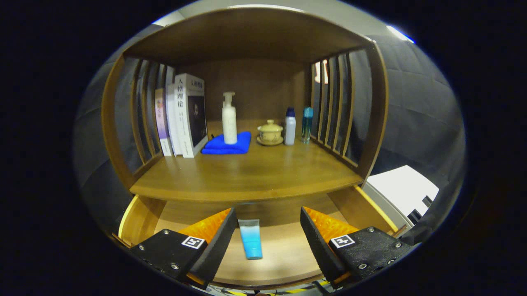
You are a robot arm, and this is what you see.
Question: For a 100 millimeters opening, is the tan lidded cup narrow enough?
[a] No [b] Yes
Answer: b

Question: Hey, which is nearer the camera, the tan lidded cup or the countertop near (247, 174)?
[a] the tan lidded cup [b] the countertop
Answer: b

Question: Distance of the folded blue cloth from the lens?
[a] 605 millimeters [b] 373 millimeters
Answer: b

